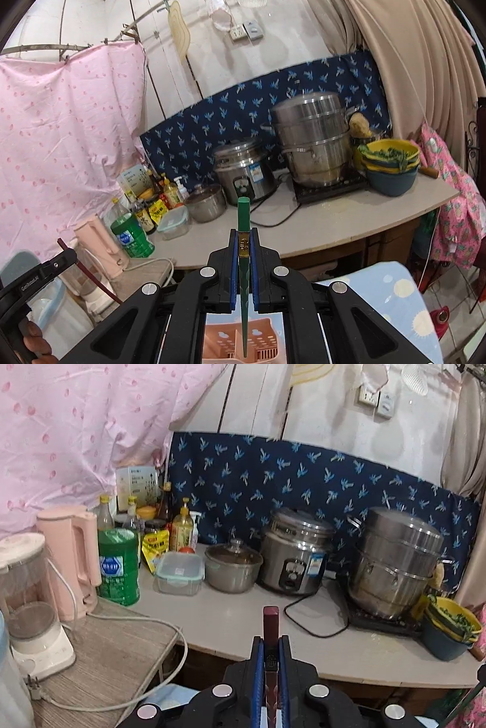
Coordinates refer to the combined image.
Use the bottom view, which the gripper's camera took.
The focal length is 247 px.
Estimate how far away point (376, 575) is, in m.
0.681
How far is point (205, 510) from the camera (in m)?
1.041
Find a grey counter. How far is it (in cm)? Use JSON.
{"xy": [229, 615], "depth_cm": 66.0}
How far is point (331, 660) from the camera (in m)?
0.571
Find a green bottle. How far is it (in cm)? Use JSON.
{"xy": [117, 567], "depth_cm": 50.9}
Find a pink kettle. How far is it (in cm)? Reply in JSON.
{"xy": [70, 560], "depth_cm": 37.9}
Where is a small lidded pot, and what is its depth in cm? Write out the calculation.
Pixel: (233, 567)
Edges: (203, 557), (258, 575)
Size in the image = √((258 − 203)² + (575 − 557)²) = 58 px
Physical size ≈ 17.8 cm
Distance from the camera = focal length × physical size / size in the image = 247 × 17.8 / 58 = 75.8 cm
